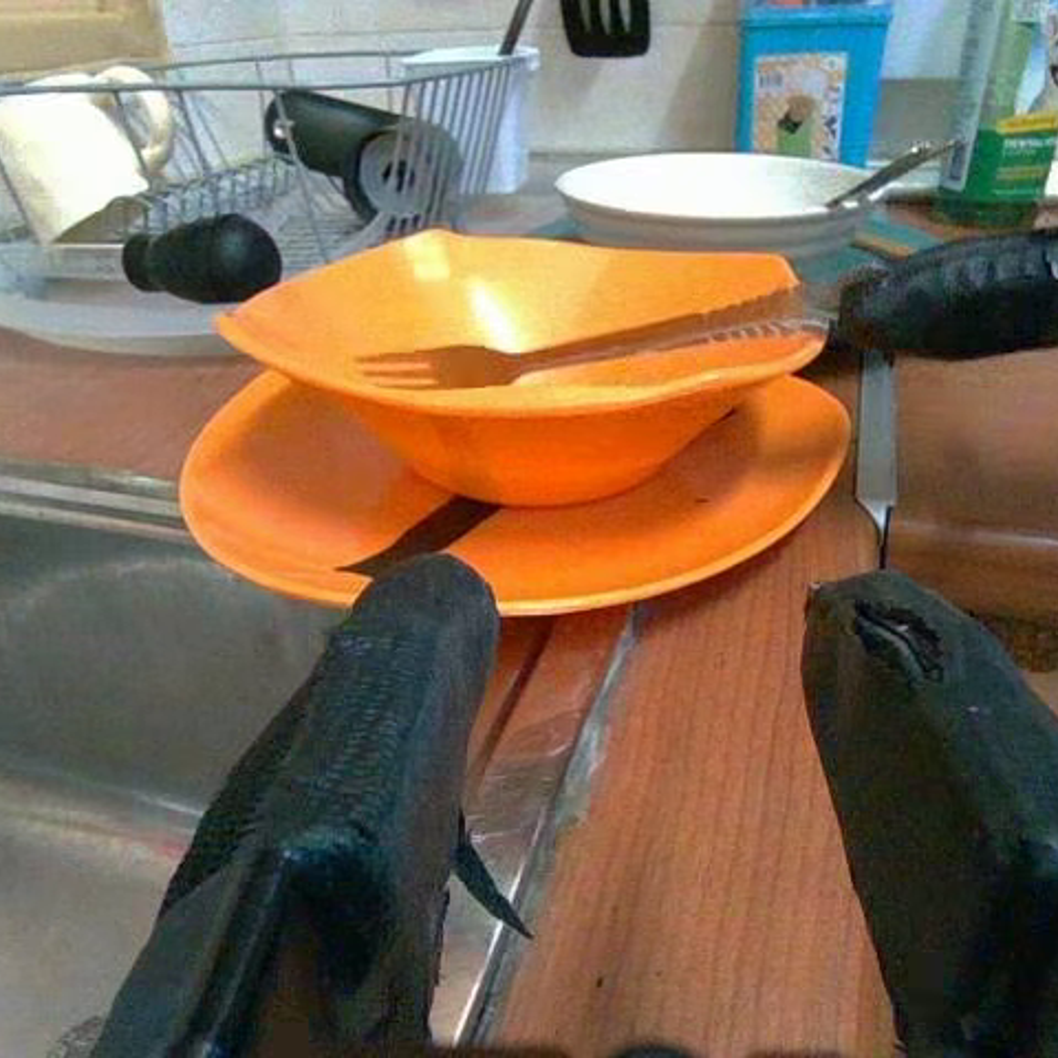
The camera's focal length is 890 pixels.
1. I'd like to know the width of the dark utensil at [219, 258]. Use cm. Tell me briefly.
The dark utensil at [219, 258] is approximately 4.0 cm in width.
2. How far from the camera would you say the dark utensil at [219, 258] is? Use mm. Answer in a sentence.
Along the camera's viewing axis, the dark utensil at [219, 258] is 422 mm out.
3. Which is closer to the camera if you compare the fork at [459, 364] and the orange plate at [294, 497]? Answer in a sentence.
Of the fork at [459, 364] and the orange plate at [294, 497], nearest the camera position is the orange plate.
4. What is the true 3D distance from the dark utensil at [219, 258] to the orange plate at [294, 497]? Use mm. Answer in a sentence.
The 3D distance between the dark utensil at [219, 258] and the orange plate at [294, 497] comes to 205 mm.
